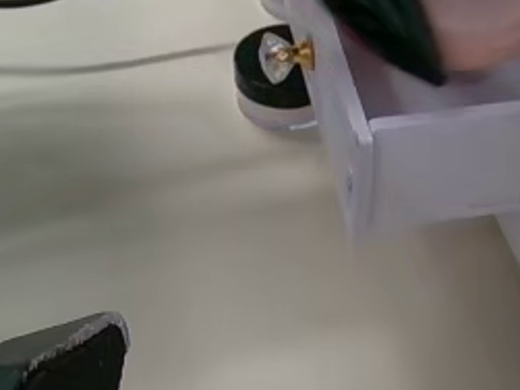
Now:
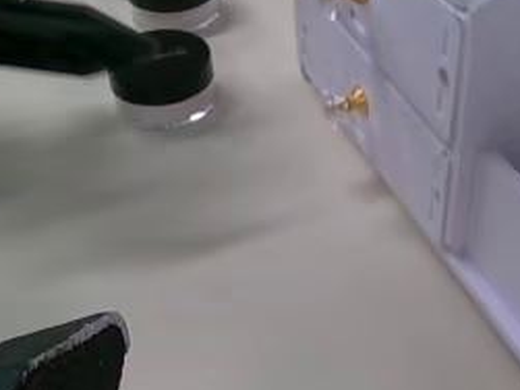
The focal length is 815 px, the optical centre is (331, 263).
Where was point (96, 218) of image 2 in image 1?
[208, 222]
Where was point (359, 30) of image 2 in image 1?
hidden
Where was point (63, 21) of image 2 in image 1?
moved
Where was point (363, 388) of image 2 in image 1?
out of view
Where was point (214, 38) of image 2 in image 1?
hidden
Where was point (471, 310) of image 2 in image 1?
out of view
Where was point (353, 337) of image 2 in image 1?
out of view
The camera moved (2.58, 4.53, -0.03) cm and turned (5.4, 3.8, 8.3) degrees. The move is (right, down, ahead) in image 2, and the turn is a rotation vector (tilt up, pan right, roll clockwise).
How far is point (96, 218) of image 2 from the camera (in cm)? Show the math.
In image 1: (208, 222)
Lens distortion: small
Corrected for the turn = (208, 222) rotated by (-5.4, -3.8, -8.3) degrees = (153, 321)
Disparity in y = 321 - 218 = 103 px
Pixels from centre = 321 - 263 = 58 px
Depth = (focal length · move down - pixels from centre · move ahead) / disparity = (815 · 4.53 - 58 · (-0.03)) / 103 = (3691.95 - (-1.74)) / 103 = 3693.69 / 103 = 35.9 cm
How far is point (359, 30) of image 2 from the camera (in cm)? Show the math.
In image 1: hidden, so can't triangulate
Depth ≈ 33.5 cm
